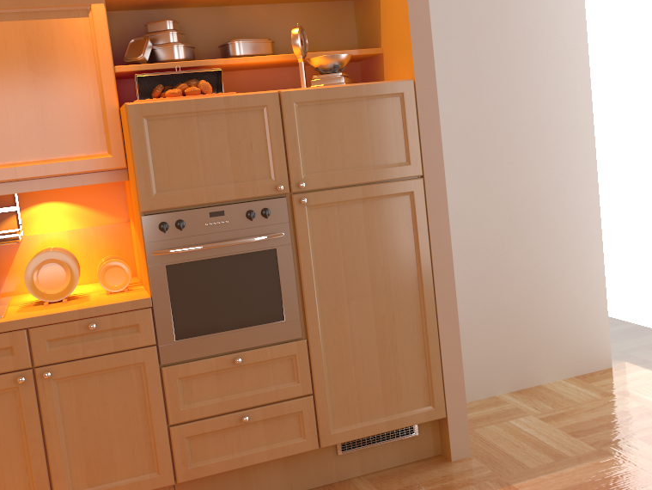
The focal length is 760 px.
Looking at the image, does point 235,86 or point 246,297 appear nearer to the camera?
point 246,297

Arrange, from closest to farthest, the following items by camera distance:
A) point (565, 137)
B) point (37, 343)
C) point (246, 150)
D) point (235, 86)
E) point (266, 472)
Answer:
1. point (37, 343)
2. point (246, 150)
3. point (266, 472)
4. point (235, 86)
5. point (565, 137)

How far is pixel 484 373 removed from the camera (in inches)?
163

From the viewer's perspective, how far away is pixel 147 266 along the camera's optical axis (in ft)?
9.65

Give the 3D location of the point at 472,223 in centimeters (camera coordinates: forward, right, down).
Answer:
(404, 78, -12)

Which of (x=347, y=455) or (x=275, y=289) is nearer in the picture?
(x=275, y=289)

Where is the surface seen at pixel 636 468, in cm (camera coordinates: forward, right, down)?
(317, 128, 92)

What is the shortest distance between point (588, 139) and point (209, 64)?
222 cm

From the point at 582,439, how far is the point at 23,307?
2.50 meters

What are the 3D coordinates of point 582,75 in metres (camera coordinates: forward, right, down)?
(4.18, 1.43, -0.94)

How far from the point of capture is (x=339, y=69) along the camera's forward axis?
321 cm

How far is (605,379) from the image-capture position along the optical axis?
4243mm

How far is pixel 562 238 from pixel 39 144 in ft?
9.06

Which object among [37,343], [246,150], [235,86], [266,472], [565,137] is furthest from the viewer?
[565,137]

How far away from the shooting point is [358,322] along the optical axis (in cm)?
324

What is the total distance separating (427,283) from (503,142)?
45.3 inches

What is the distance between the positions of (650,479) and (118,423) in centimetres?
211

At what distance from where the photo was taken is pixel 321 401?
321cm

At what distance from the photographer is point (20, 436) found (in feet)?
9.33

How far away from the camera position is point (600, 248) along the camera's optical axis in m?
4.32

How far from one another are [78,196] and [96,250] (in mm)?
254

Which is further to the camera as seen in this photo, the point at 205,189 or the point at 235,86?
the point at 235,86

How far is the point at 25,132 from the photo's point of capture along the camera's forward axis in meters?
2.99
